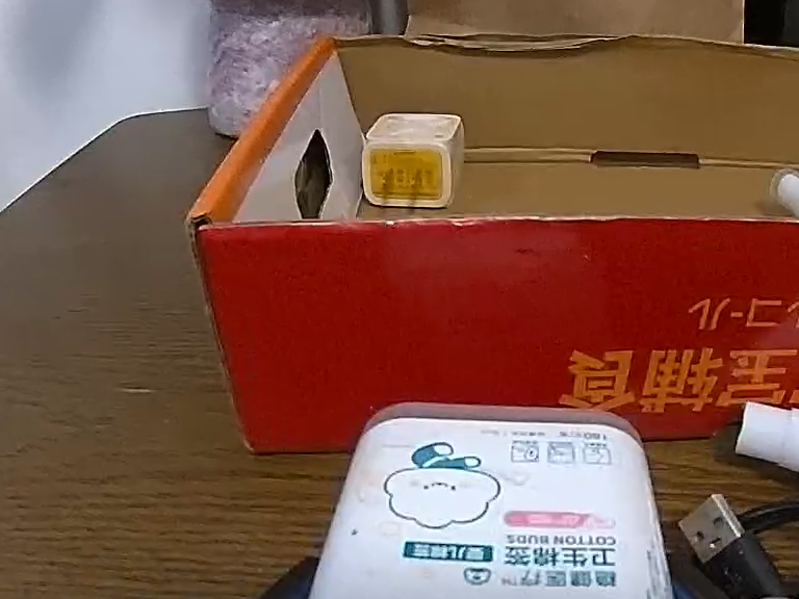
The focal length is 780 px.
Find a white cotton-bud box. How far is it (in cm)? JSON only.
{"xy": [488, 541], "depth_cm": 12.5}
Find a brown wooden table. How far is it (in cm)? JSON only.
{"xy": [9, 458], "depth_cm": 20.7}
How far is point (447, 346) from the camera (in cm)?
18.9
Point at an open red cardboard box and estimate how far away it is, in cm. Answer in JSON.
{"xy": [602, 312], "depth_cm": 18.4}
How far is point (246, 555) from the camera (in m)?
0.181
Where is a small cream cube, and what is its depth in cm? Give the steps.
Location: (410, 158)
Opposite edges: (361, 161), (462, 161)
Size in pixels = 462 - 361 = 101 px
Real size: about 4.4 cm
Depth = focal length * real size / size in pixels = 780 * 4.4 / 101 = 34.0 cm
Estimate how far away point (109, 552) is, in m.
0.180
